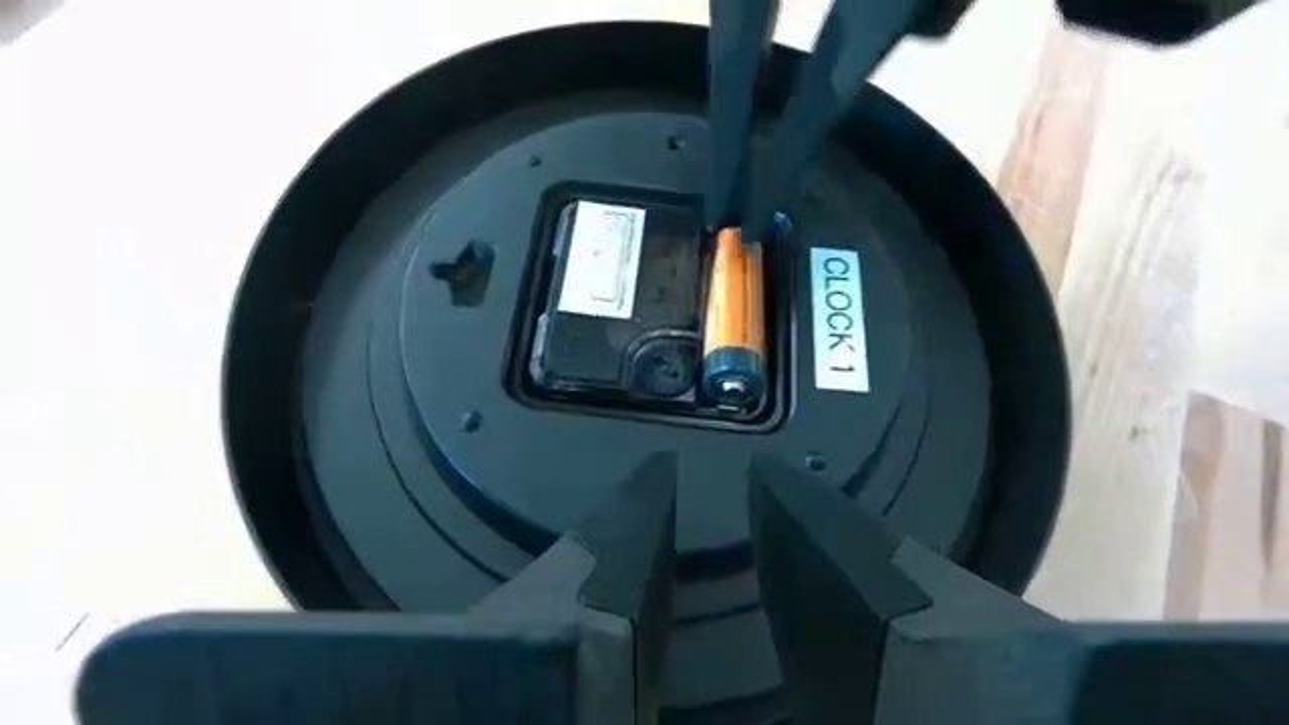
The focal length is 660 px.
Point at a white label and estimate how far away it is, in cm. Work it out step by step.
Location: (840, 347)
Opposite edges: (812, 321), (862, 319)
Apparent span = sqrt((862 - 812)**2 + (321 - 319)**2) = 50 px
Actual span ~ 1.3 cm
Distance = focal length * actual span / apparent span = 660 * 1.3 / 50 = 17.2 cm
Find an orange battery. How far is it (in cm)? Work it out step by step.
Location: (734, 319)
Opposite edges: (705, 318), (764, 318)
Apparent span = 764 - 705 = 59 px
Actual span ~ 1.4 cm
Distance = focal length * actual span / apparent span = 660 * 1.4 / 59 = 15.7 cm
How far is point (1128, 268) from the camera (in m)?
0.220
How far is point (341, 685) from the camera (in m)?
0.036
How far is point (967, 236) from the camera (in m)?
0.190
